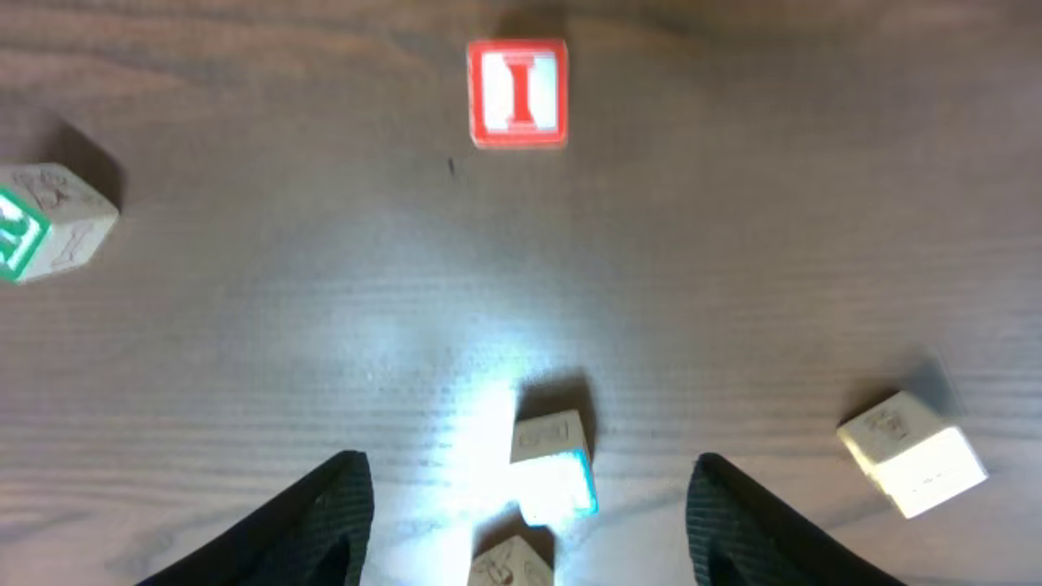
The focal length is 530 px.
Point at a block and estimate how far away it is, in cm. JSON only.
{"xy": [909, 448], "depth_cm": 19.3}
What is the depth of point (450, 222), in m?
0.203
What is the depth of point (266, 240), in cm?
20.8
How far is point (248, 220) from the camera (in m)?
0.206
